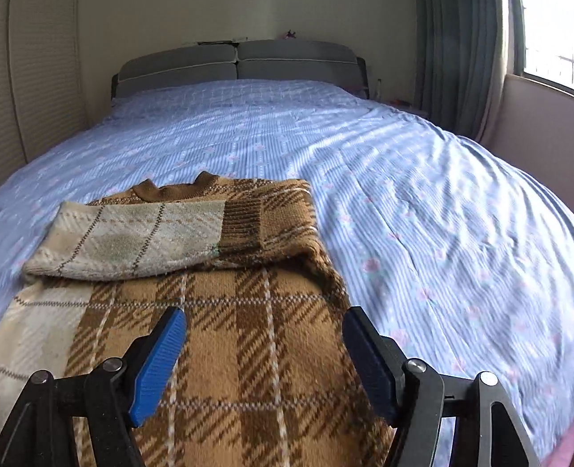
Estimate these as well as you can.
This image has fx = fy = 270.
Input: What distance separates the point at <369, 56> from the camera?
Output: 1909 millimeters, roughly.
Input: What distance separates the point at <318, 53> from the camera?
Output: 1683 millimeters, roughly.
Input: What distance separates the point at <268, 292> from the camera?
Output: 249 millimeters, roughly.
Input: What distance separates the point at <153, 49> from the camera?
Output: 1641 millimeters, roughly.
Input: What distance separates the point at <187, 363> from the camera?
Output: 189 millimeters, roughly.
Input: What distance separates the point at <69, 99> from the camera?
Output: 1488 millimeters, roughly.
